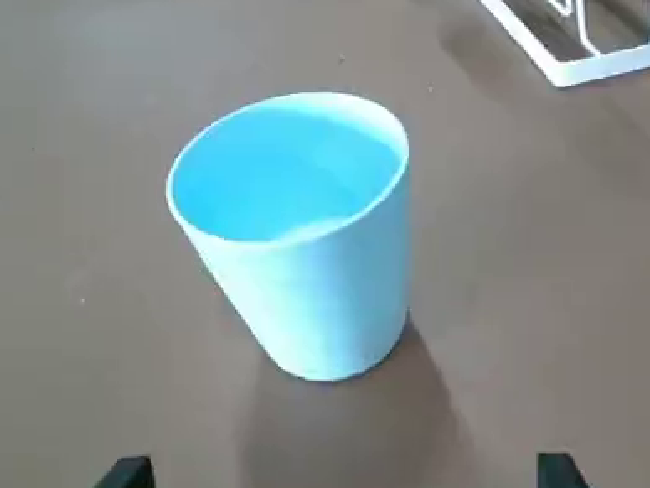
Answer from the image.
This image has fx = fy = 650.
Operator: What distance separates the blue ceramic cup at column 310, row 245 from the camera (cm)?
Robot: approximately 18.0 cm
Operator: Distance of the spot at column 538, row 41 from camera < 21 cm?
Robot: no
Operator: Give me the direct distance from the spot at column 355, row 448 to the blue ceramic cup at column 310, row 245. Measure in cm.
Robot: approximately 8.1 cm
